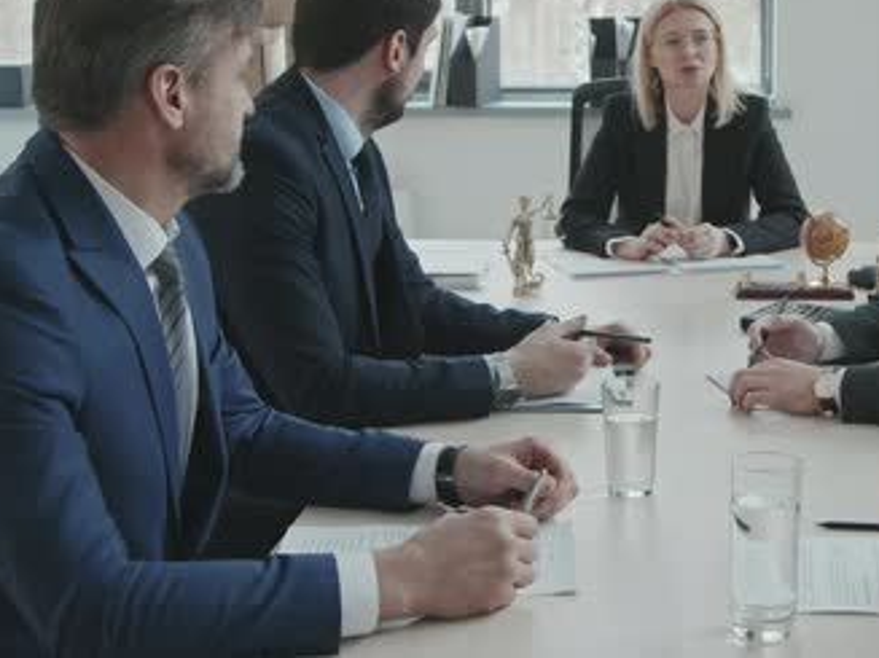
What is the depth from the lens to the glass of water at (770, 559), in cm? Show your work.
Opposite edges: (765, 450), (765, 641)
Actual size across the line of sight ≈ 17.3 cm
Size in the image = 641 - 450 = 191 px
Focal length ≈ 1820 px
Distance = focal length × actual size / size in the image = 1820 × 17.3 / 191 = 164.8 cm
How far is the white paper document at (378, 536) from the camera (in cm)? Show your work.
Opposite edges: (277, 549), (574, 549)
Actual size across the line of sight ≈ 30.9 cm
Size in the image = 574 - 277 = 297 px
Distance = focal length × actual size / size in the image = 1820 × 30.9 / 297 = 189.4 cm
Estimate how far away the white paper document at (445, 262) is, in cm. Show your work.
Opposite edges: (411, 249), (491, 252)
Actual size across the line of sight ≈ 16.8 cm
Size in the image = √((491 - 411)² + (252 - 249)²) = 80 px
Distance = focal length × actual size / size in the image = 1820 × 16.8 / 80 = 382.2 cm
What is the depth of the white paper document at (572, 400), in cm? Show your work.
Opposite edges: (514, 412), (612, 370)
Actual size across the line of sight ≈ 14.9 cm
Size in the image = √((612 - 514)² + (412 - 370)²) = 107 px
Distance = focal length × actual size / size in the image = 1820 × 14.9 / 107 = 253.4 cm
